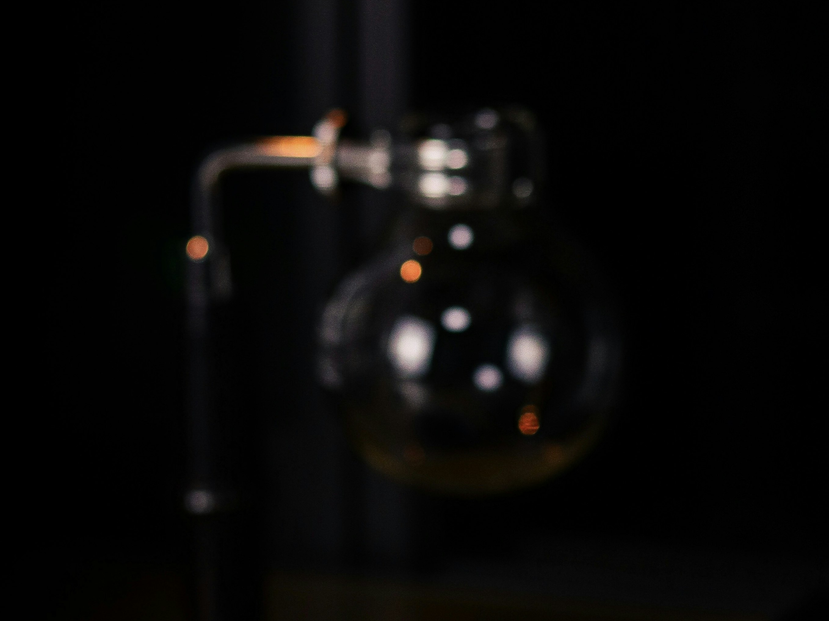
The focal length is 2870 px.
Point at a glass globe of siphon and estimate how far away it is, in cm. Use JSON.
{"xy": [472, 320], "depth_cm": 95.8}
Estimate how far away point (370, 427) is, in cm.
97.7
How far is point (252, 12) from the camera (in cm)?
130.7
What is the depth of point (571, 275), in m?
0.97
